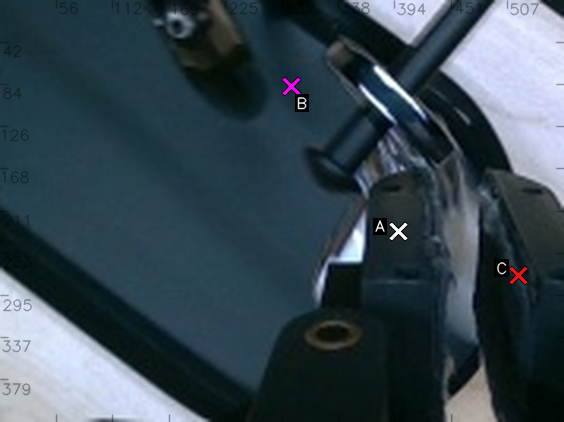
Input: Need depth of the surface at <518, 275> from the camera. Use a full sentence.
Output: Measured from the camera, the surface at <518, 275> is 8.1 centimetres away.
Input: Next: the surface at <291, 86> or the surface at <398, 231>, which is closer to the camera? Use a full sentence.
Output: Of the surface at <291, 86> and the surface at <398, 231>, the lower depth value goes to the surface at <398, 231>.
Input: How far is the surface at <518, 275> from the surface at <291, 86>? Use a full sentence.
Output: The estimated distance from the surface at <291, 86> to the surface at <518, 275> is 21.2 centimetres.
